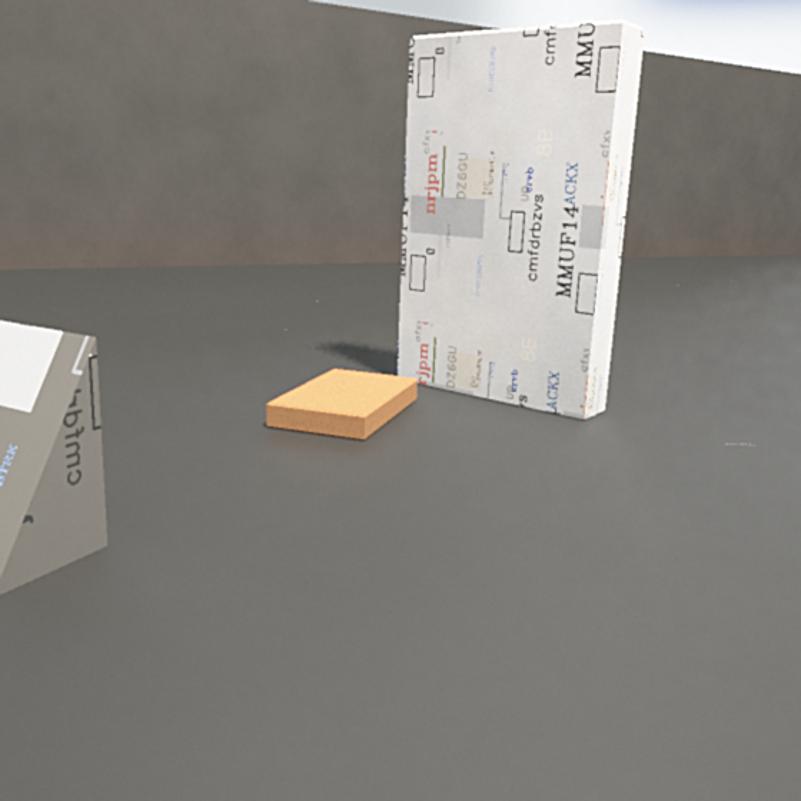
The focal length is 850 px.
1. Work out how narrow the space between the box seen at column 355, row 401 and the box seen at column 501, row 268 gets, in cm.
2.0
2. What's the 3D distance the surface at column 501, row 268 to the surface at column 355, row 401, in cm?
7.5
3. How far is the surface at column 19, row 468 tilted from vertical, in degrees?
32
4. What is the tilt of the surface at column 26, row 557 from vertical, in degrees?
0
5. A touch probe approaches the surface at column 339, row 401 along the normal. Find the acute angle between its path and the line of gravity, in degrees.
0
